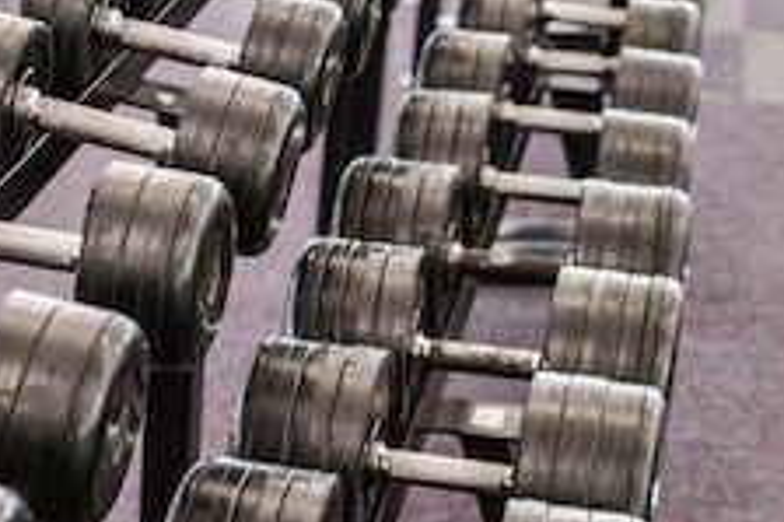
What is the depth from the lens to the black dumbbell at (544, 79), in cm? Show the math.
Opposite edges: (421, 57), (701, 90)
Actual size parallel to the image plane: about 37.4 cm
Size in pixels = sqrt((701 - 421)^2 + (90 - 57)^2) = 282 px
Focal length: about 1840 px
Depth = focal length * actual size / size in pixels = 1840 * 37.4 / 282 = 244.0 cm
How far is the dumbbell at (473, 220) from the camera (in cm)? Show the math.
Opposite edges: (335, 204), (689, 242)
Actual size parallel to the image plane: about 39.5 cm
Size in pixels = sqrt((689 - 335)^2 + (242 - 204)^2) = 356 px
Depth = focal length * actual size / size in pixels = 1840 * 39.5 / 356 = 204.2 cm
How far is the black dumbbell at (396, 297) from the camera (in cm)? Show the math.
Opposite edges: (294, 289), (679, 339)
Actual size parallel to the image plane: about 38.7 cm
Size in pixels = sqrt((679 - 294)^2 + (339 - 289)^2) = 388 px
Depth = focal length * actual size / size in pixels = 1840 * 38.7 / 388 = 183.5 cm
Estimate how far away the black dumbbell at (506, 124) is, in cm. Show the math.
Opposite edges: (399, 122), (692, 155)
Actual size parallel to the image plane: about 36.3 cm
Size in pixels = sqrt((692 - 399)^2 + (155 - 122)^2) = 295 px
Depth = focal length * actual size / size in pixels = 1840 * 36.3 / 295 = 226.4 cm
